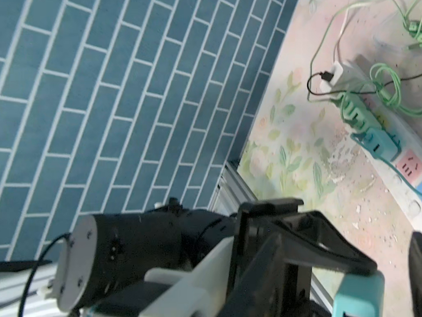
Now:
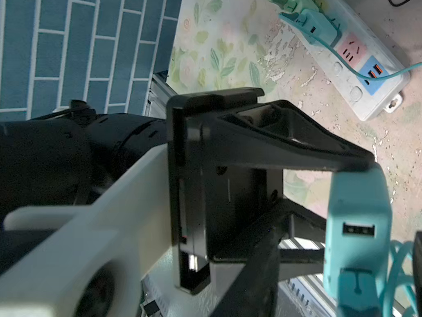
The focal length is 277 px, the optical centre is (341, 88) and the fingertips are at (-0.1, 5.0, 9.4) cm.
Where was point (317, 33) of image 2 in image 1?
[380, 151]
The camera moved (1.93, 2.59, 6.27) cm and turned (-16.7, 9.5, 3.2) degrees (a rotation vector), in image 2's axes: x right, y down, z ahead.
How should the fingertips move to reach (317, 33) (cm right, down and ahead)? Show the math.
Same point in image 1: (380, 151)
Lens distortion: small, but non-square pixels can throw off triangulation
Estimated depth ~ 33.2 cm
Right of the camera ~ -2.9 cm
Down from the camera ~ -6.2 cm
Offset = (right, down, depth) - fingertips = (-2.9, -6.2, 33.2) - (-0.1, 5.0, 9.4) = (-2.8, -11.2, 23.8) cm
If I closed now, would that point be between the fingertips? no
